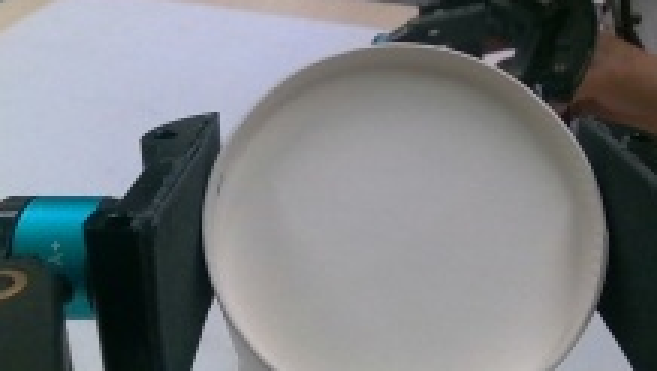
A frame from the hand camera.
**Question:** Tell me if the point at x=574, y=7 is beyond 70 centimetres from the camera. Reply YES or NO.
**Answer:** NO

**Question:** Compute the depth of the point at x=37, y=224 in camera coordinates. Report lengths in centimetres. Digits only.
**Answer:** 8.1

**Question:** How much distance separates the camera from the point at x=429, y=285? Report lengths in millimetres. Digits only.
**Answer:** 77

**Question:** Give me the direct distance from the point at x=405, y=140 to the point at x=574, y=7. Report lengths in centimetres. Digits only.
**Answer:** 31.0

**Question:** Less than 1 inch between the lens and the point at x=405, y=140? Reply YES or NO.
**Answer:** NO

